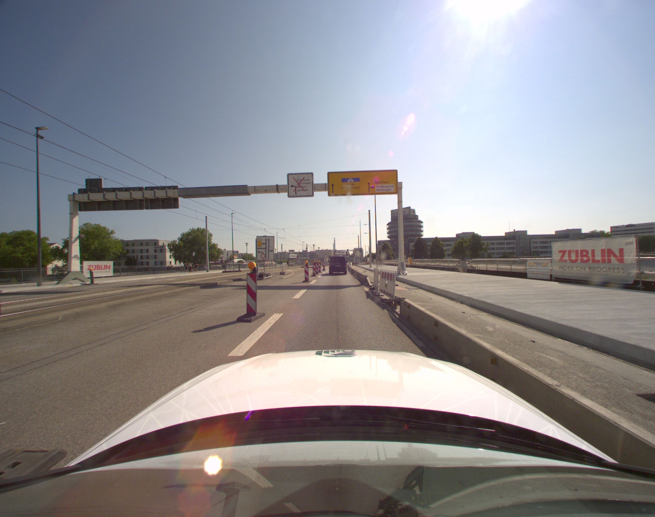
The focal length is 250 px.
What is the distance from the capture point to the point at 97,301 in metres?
8.55

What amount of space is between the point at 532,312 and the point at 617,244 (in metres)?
7.14

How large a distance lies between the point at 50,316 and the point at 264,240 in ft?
48.2

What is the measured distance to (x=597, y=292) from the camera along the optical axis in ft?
26.2

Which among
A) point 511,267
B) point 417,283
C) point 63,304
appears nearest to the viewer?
point 63,304

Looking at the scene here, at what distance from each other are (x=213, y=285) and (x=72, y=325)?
8.45 m

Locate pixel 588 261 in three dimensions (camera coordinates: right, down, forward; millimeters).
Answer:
(10782, 193, 10308)

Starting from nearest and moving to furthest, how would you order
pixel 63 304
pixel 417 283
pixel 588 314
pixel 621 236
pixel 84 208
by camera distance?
pixel 588 314
pixel 63 304
pixel 621 236
pixel 417 283
pixel 84 208

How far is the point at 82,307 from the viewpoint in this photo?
717 cm

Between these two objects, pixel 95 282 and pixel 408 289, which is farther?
pixel 95 282

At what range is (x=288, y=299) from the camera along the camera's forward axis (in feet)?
31.1

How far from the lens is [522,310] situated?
19.8 ft

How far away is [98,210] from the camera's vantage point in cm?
2198

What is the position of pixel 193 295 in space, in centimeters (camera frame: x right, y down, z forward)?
(-581, 160, 1030)

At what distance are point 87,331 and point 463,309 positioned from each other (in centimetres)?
959

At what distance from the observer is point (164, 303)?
8585 mm

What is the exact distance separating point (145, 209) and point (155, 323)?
2108 centimetres

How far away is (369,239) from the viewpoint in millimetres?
41296

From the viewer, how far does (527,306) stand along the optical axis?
6391 mm

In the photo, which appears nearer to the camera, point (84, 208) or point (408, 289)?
point (408, 289)

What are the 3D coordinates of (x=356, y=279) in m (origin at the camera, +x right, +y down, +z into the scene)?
(1.83, 1.66, 18.57)

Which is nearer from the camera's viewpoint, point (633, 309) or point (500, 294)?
point (633, 309)

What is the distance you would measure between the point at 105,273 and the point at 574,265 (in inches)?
1638
